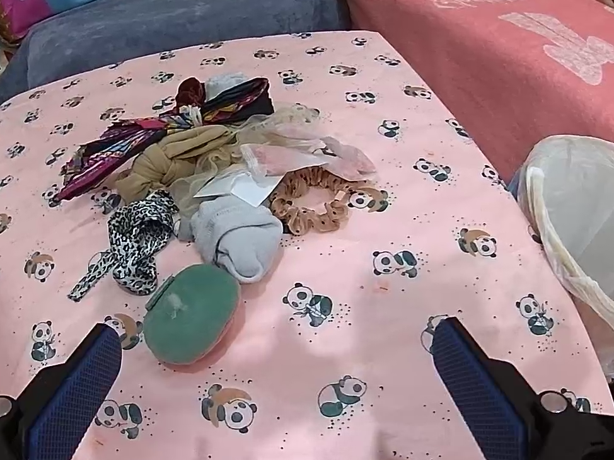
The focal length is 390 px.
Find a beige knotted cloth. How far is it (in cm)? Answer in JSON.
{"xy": [169, 161], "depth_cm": 32.2}
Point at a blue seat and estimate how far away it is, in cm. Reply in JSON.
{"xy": [232, 1], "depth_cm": 76.2}
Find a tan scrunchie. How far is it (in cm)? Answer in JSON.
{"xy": [302, 220], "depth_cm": 30.8}
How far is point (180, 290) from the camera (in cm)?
24.6
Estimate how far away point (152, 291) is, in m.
0.29
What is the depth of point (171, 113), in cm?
33.6
